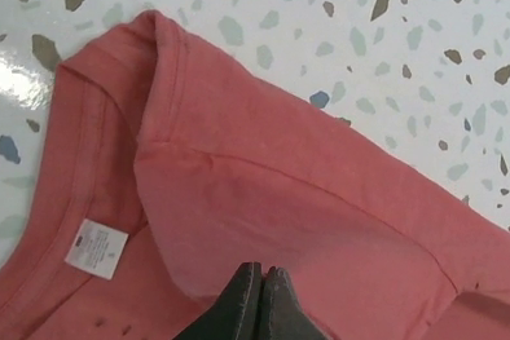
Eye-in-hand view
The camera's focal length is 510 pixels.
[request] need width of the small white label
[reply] 0.026 meters
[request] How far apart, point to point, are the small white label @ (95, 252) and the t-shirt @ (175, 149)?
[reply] Looks like 0.073 meters.
